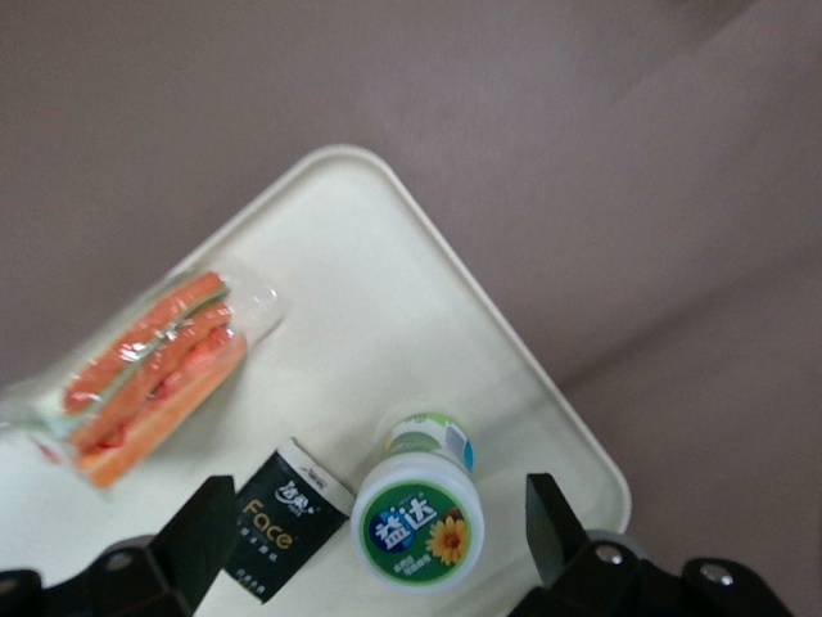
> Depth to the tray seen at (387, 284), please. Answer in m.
0.273 meters
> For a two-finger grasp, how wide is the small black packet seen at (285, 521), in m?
0.052 meters
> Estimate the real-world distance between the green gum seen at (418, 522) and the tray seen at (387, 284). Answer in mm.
128 millimeters
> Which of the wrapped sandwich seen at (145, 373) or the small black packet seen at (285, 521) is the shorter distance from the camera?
the wrapped sandwich
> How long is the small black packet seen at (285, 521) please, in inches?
2.9 inches
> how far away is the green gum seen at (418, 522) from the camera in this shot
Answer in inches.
7.5 inches
